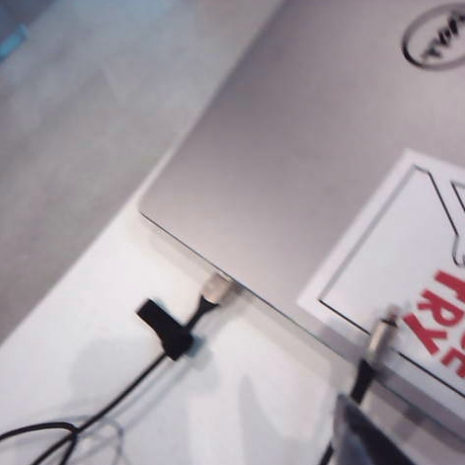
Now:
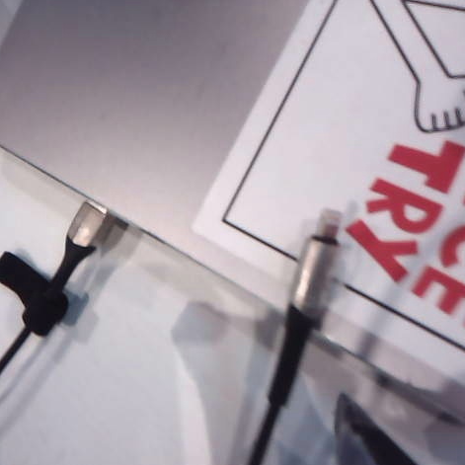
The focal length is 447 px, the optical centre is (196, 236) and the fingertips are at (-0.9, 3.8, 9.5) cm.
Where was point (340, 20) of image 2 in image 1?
[411, 189]
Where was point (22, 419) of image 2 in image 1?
[146, 419]
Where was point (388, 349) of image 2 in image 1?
[423, 396]
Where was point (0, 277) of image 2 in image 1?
[143, 316]
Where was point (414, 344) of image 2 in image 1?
[439, 394]
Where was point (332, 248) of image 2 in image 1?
[393, 328]
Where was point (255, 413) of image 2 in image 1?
[324, 433]
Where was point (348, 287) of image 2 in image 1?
[401, 354]
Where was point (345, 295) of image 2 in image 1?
[398, 359]
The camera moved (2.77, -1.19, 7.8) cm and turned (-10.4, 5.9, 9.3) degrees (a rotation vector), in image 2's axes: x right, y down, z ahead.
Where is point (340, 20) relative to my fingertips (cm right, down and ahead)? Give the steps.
Match in image 1: (411, 189)
Lens distortion: small
Without the rotation = (411, 189) rotated by (10.4, -5.9, -9.3) degrees = (348, 77)
Shift in y = 77 − 20 = 57 px
Pixels from centre = 77 − 236 = -159 px
Depth = (focal length × move down − pixels from centre × move ahead) ÷ shift = (447 × (-1.19) − (-159) × 7.8) ÷ 57 = (-531.93 − (-1240.2)) ÷ 57 = 708.27 ÷ 57 = 12.4 cm
Right of the camera = (x − centre x) × depth ÷ focal length = (340 − 196) × 12.4 ÷ 447 = 4.0 cm
Down from the camera = (y − centre y) × depth ÷ focal length = (20 − 236) × 12.4 ÷ 447 = -6.0 cm
Offset = (right, down, depth) − fingertips = (4.0, -6.0, 12.4) − (-0.9, 3.8, 9.5) = (4.9, -9.8, 2.9) cm
Would closing now pinch that exact spot? no
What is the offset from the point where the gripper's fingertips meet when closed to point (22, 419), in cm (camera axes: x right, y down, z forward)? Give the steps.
Match in image 1: (146, 419)
Lens distortion: small
Without the rotation = (146, 419) rotated by (10.4, -5.9, -9.3) degrees = (126, 341)
Shift in x = 126 − 22 = 104 px
Pixels from centre = 126 − 196 = -70 px
Depth = (focal length × move right − pixels from centre × move ahead) ÷ shift = (447 × 2.77 − (-70) × 7.8) ÷ 104 = (1238.19 − (-546)) ÷ 104 = 1784.19 ÷ 104 = 17.2 cm
Right of the camera = (x − centre x) × depth ÷ focal length = (22 − 196) × 17.2 ÷ 447 = -6.7 cm
Down from the camera = (y − centre y) × depth ÷ focal length = (419 − 236) × 17.2 ÷ 447 = 7.0 cm
Offset = (right, down, depth) − fingertips = (-6.7, 7.0, 17.2) − (-0.9, 3.8, 9.5) = (-5.8, 3.2, 7.7) cm
Would closing now pinch that exact spot? no
